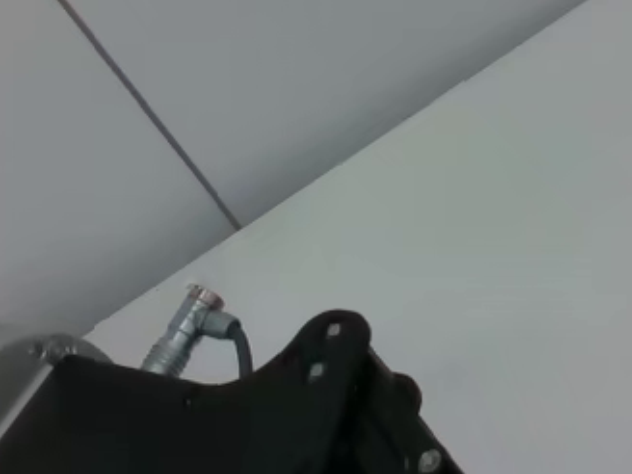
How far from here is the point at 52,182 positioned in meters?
0.629

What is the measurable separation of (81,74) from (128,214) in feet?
0.299

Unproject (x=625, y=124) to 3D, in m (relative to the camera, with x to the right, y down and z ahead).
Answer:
(0.155, -0.057, 0.581)

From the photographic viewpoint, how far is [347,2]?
0.628m

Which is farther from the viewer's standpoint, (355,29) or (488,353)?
(355,29)

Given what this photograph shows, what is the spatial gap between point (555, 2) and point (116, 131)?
263 mm

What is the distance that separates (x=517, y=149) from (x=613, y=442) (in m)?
0.196

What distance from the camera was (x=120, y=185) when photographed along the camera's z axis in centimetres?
64.3

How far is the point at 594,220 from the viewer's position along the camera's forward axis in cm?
54.5

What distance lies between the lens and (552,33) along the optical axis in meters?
0.663

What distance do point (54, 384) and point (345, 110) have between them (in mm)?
447

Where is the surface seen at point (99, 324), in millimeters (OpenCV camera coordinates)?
(-124, 50, 674)

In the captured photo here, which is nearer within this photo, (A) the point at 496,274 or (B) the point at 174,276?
(A) the point at 496,274

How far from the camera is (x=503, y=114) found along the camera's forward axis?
24.92 inches

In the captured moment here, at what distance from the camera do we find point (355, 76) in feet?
2.148

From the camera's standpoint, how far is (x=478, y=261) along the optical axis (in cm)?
56.3

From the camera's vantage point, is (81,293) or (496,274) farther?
(81,293)

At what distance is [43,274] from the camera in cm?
65.9

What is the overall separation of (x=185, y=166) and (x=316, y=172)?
0.259 ft

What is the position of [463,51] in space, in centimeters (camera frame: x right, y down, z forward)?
(8.5, -10.8, 66.9)

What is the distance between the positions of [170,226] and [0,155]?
0.345 feet
